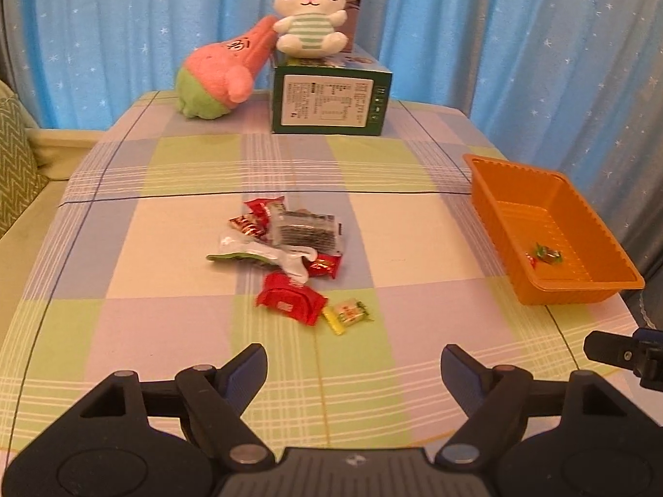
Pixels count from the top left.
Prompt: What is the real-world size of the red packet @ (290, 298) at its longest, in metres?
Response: about 0.064 metres

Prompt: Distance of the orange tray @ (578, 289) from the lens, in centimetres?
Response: about 35.3 centimetres

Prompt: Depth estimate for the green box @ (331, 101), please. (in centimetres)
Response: about 58.8 centimetres

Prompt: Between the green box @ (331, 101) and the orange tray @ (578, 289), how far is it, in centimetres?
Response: about 48.7 centimetres

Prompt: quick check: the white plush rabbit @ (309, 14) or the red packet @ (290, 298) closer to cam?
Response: the red packet

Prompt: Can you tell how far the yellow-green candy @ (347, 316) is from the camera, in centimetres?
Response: about 35.1 centimetres

